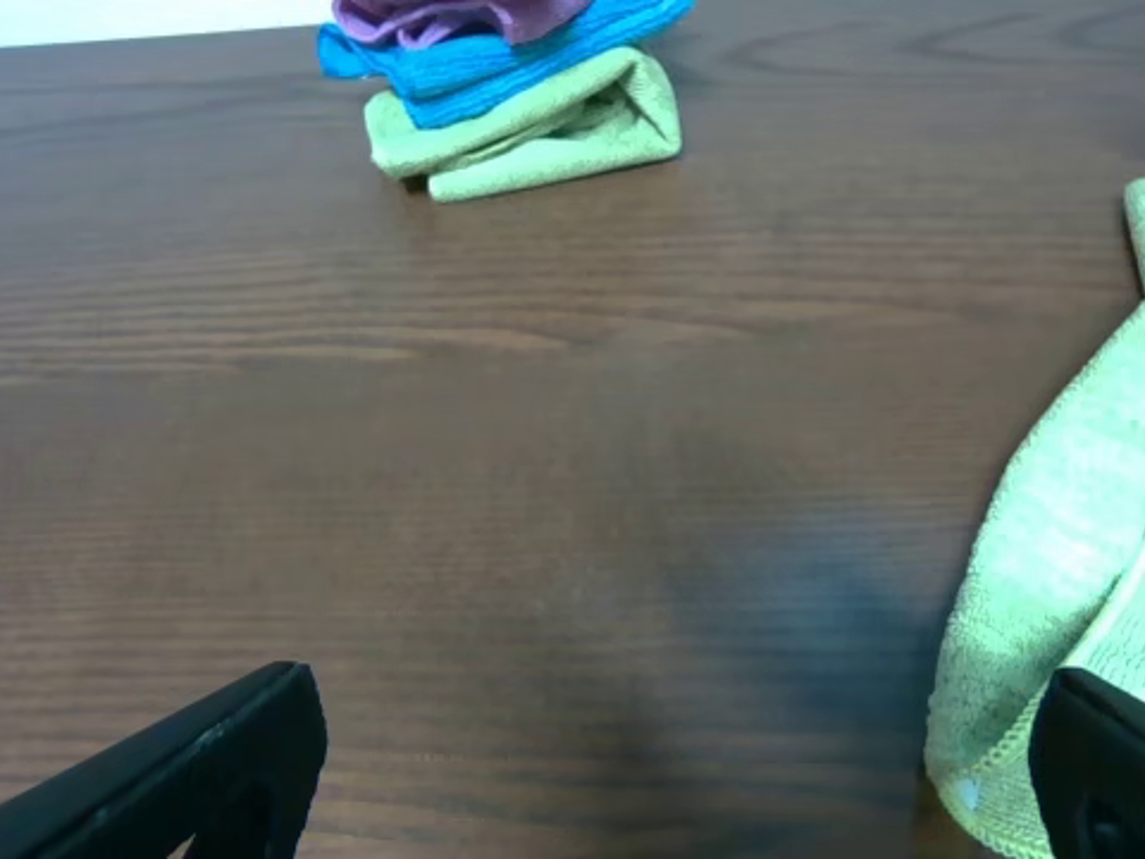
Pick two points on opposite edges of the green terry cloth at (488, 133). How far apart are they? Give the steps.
True size ~ 14.9 cm
Edges: (374, 155), (674, 99)
Size in the image = sqrt((674 - 374)**2 + (155 - 99)**2) = 305 px
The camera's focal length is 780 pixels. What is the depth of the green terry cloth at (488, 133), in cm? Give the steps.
Distance = focal length * true size / size in the image = 780 * 14.9 / 305 = 38.1 cm
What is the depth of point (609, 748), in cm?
21.2
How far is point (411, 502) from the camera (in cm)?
27.0
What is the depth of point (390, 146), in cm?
36.8
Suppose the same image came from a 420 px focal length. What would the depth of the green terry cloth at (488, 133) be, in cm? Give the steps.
Distance = focal length * true size / size in the image = 420 * 14.9 / 305 = 20.5 cm
